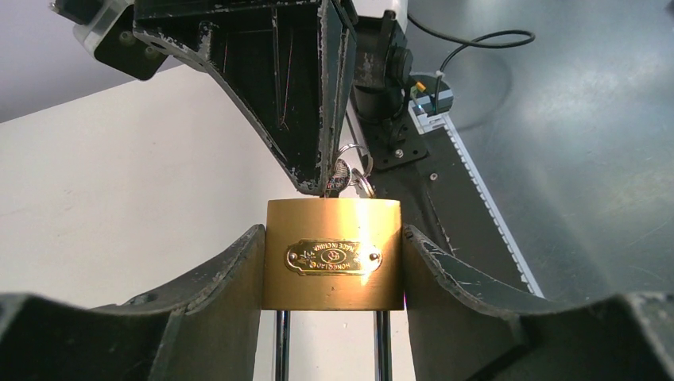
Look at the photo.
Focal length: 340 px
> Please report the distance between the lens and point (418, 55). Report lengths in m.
Approximately 0.535 m.
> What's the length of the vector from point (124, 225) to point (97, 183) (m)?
It comes to 0.104 m.
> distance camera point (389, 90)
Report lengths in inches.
Depth: 16.1 in.
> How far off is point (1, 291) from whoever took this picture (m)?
Approximately 0.468 m.
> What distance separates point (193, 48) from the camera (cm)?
Point (193, 48) sits about 15.9 cm away.
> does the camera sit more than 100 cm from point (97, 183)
No
